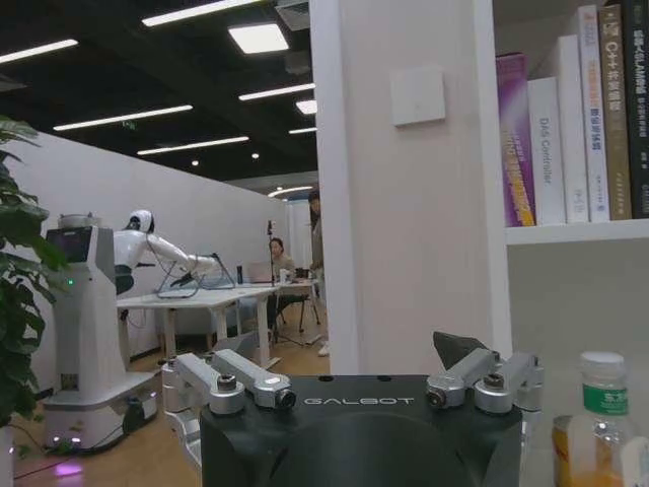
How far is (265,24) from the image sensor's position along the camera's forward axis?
443.9 centimetres

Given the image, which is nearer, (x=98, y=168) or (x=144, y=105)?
(x=98, y=168)

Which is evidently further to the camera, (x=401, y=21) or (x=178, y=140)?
(x=178, y=140)

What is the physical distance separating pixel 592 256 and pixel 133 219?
2795 mm

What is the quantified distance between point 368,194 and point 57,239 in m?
2.201

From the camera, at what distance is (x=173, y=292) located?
135.20 inches

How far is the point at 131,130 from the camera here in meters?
7.071

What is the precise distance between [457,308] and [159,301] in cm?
293.4

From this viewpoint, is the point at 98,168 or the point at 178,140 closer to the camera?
the point at 98,168

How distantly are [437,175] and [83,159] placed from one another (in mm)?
3959

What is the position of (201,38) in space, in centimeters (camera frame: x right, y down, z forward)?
(-164.2, -277.4, 527.6)

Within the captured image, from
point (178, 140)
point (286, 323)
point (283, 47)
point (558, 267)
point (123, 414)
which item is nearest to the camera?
point (558, 267)

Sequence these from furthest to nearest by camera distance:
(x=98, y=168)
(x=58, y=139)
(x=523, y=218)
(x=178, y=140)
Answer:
(x=178, y=140) > (x=98, y=168) > (x=58, y=139) > (x=523, y=218)

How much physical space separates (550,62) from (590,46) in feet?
0.155

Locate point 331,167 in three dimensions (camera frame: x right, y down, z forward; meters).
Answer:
(0.010, -0.142, 0.711)

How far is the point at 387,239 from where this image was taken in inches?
27.47

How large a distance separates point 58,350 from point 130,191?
232.0cm

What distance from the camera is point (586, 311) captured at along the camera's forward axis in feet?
2.006

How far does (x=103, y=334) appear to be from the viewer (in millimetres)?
2262

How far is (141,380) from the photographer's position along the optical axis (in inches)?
98.90

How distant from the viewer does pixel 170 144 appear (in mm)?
7058

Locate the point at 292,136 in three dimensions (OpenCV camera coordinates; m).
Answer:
(-0.564, -1.900, 6.815)

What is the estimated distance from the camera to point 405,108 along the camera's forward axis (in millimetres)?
679
